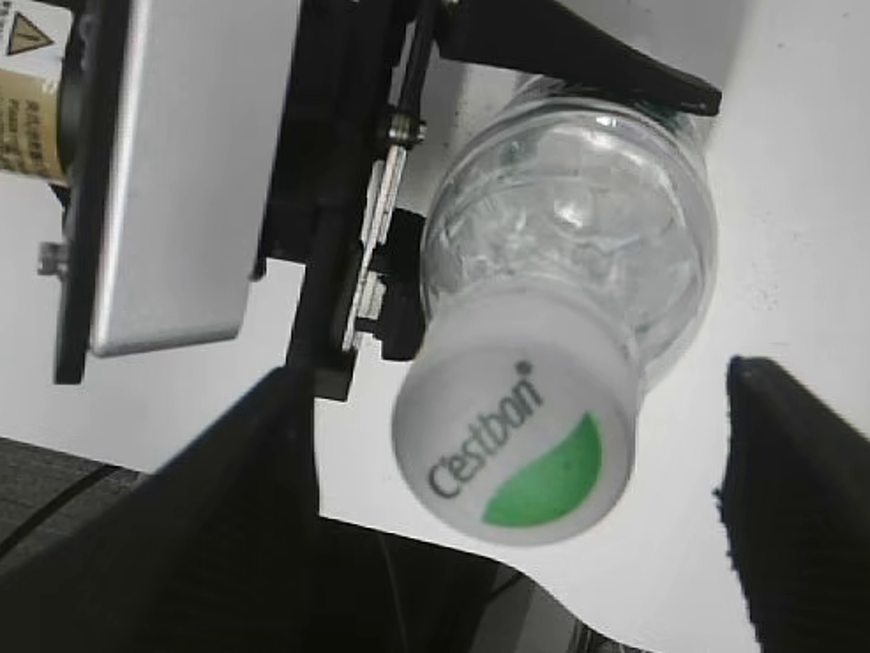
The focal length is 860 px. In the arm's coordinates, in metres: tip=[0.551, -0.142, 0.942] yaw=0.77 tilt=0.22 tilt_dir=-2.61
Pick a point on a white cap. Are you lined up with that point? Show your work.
White cap: pixel (516, 410)
Where the gripper would land: (521, 431)
Gap right in the picture ≈ 0.003 m
Gap up in the picture ≈ 0.011 m
Picture right, in the arm's axes = (cos(yaw), sin(yaw)) = (cos(0.77), sin(0.77)) = (0.718, 0.696)
Picture up, in the arm's axes = (-sin(yaw), cos(yaw)) = (-0.696, 0.718)
Move = gap right · picture right + gap up · picture up = 0.003 · (0.718, 0.696) + 0.011 · (-0.696, 0.718) = (-0.006, 0.010) m
New position = tip + move = (0.551, -0.142) + (-0.006, 0.010) = (0.545, -0.132) m
Length of the move = √((-0.006)² + 0.010²) = 0.012 m
Lined up (within 0.02 m)? 0.012 < 0.02, so yes
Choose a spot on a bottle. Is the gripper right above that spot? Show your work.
Bottle: pixel (567, 260)
Where the gripper would land: (521, 431)
Gap right in the picture ≈ 0.001 m
Gap up in the picture ≈ 0.011 m
Picture right, in the arm's axes = (cos(yaw), sin(yaw)) = (cos(0.77), sin(0.77)) = (0.718, 0.696)
Picture up, in the arm's axes = (-sin(yaw), cos(yaw)) = (-0.696, 0.718)
Move = gap right · picture right + gap up · picture up = 0.001 · (0.718, 0.696) + 0.011 · (-0.696, 0.718) = (-0.007, 0.009) m
New position = tip + move = (0.551, -0.142) + (-0.007, 0.009) = (0.544, -0.133) m
Length of the move = √((-0.007)² + 0.009²) = 0.011 m
Lined up (within 0.02 m)? 0.011 < 0.02, so yes
